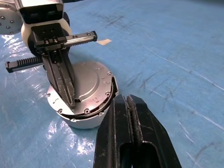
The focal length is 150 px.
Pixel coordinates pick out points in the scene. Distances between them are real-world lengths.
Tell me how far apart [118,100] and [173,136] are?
12.6 centimetres

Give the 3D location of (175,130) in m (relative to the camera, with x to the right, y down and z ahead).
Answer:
(0.076, 0.057, 0.181)

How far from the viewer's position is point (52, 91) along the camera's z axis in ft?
0.62

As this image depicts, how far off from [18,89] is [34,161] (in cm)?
14.8

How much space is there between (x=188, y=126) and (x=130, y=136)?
0.493ft

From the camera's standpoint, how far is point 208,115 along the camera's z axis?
0.19m

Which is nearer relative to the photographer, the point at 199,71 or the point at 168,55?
the point at 199,71

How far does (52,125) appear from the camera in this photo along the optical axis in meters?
0.21

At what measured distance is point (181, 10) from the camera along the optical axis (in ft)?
1.27

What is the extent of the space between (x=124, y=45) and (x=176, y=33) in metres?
0.11

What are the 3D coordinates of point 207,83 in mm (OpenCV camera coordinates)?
(141, -1, 222)

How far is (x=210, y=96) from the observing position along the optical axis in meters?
0.21

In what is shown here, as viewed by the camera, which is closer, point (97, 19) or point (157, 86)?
point (157, 86)

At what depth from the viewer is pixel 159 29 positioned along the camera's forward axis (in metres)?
0.34

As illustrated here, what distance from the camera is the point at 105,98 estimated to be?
0.582 feet

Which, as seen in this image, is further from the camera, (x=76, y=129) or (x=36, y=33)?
(x=76, y=129)

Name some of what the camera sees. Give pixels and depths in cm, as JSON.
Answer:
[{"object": "lid", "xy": [89, 86], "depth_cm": 18.3}, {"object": "motor housing", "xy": [82, 120], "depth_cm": 17.1}]

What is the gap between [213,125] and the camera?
17.9 cm
